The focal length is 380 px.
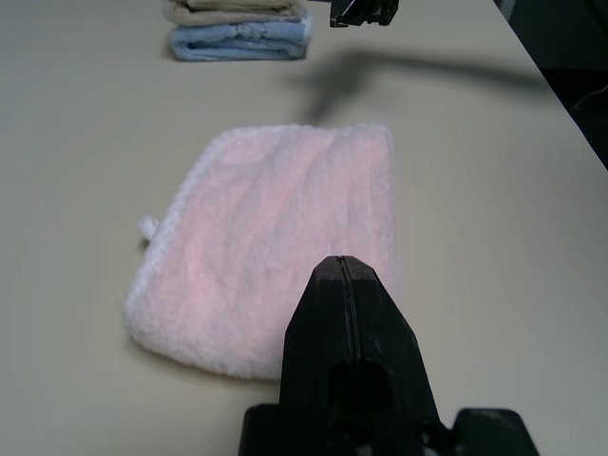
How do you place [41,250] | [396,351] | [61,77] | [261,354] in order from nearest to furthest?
1. [396,351]
2. [261,354]
3. [41,250]
4. [61,77]

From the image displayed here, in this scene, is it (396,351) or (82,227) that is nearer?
(396,351)

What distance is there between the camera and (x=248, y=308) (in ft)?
0.58

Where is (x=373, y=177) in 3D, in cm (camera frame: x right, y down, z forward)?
(4.1, -3.3, 22.1)

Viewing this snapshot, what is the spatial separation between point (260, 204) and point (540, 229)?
0.575 ft

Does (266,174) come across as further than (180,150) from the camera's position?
No

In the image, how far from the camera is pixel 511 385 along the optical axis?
0.17 m

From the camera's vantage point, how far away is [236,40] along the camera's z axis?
0.43 m

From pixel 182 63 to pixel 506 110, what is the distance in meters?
0.36

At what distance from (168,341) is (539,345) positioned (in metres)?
0.18

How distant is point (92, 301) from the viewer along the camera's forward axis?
0.21 m

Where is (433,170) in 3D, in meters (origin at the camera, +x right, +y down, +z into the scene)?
(0.097, -0.047, 0.279)

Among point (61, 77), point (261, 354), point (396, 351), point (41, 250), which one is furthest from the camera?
point (61, 77)

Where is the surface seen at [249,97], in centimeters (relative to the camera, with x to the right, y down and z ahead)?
(-5.6, -13.8, 37.6)

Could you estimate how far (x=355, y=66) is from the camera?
1.380ft

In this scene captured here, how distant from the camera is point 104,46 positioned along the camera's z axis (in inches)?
19.69

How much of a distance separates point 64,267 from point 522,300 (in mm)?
264

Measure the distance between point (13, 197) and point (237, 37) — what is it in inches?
11.47

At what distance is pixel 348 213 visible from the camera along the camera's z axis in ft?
0.67

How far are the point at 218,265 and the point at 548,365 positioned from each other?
6.48 inches

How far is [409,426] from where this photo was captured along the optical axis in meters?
0.06

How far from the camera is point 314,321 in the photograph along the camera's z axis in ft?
0.30

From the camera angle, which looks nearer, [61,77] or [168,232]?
[168,232]
